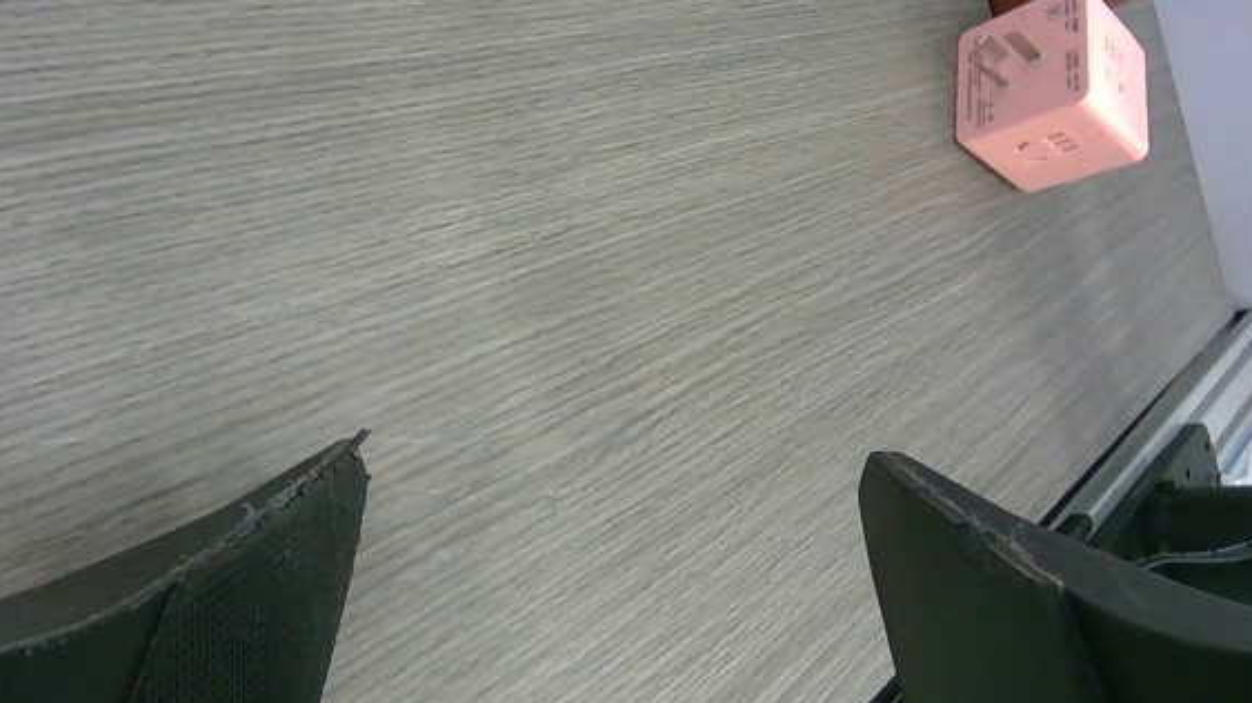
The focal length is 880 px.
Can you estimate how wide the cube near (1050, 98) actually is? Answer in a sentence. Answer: That'd be about 9 cm.
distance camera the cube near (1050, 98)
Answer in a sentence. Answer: The cube near (1050, 98) sits about 36 cm away.
